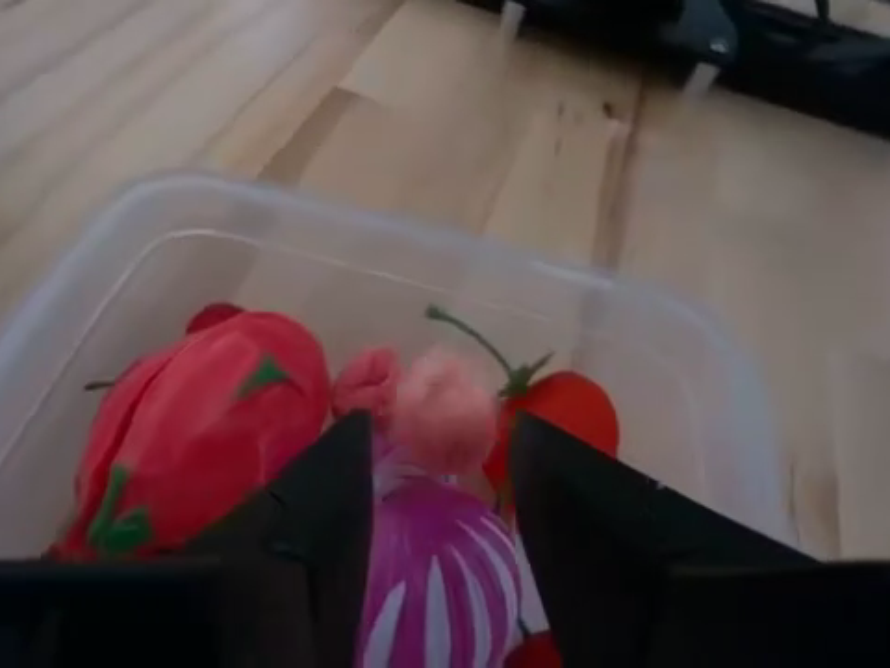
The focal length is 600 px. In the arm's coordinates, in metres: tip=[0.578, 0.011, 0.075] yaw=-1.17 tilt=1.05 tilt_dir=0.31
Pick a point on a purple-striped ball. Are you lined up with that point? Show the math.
Purple-striped ball: pixel (438, 576)
Where the gripper would land if it went straight down: (418, 498)
Error right in the image ≈ 0.004 m
Error up in the image ≈ -0.017 m
Image right, in the arm's axes = (cos(yaw), sin(yaw)) = (cos(-1.17), sin(-1.17)) = (0.390, -0.921)
Image up, in the arm's axes = (-sin(yaw), cos(yaw)) = (0.921, 0.390)
Move = error right × image right + error up × image up = 0.004 × (0.390, -0.921) + (-0.017) × (0.921, 0.390) = (-0.014, -0.010) m
Target = tip + move = (0.578, 0.011) + (-0.014, -0.010) = (0.564, 0.001) m
Length of the move = √((-0.014)² + (-0.010)²) = 0.017 m
Lined up (within 0.02 m)? 0.017 < 0.02, so yes
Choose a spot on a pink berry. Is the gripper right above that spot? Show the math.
Pink berry: pixel (438, 411)
Where the gripper would land if it went straight down: (418, 498)
Error right in the image ≈ 0.007 m
Error up in the image ≈ 0.023 m
Image right, in the arm's axes = (cos(yaw), sin(yaw)) = (cos(-1.17), sin(-1.17)) = (0.390, -0.921)
Image up, in the arm's axes = (-sin(yaw), cos(yaw)) = (0.921, 0.390)
Move = error right × image right + error up × image up = 0.007 × (0.390, -0.921) + 0.023 × (0.921, 0.390) = (0.024, 0.003) m
Target = tip + move = (0.578, 0.011) + (0.024, 0.003) = (0.602, 0.014) m
Length of the move = √(0.024² + 0.003²) = 0.024 m
Lined up (within 0.02 m)? 0.024 ≥ 0.02, so no
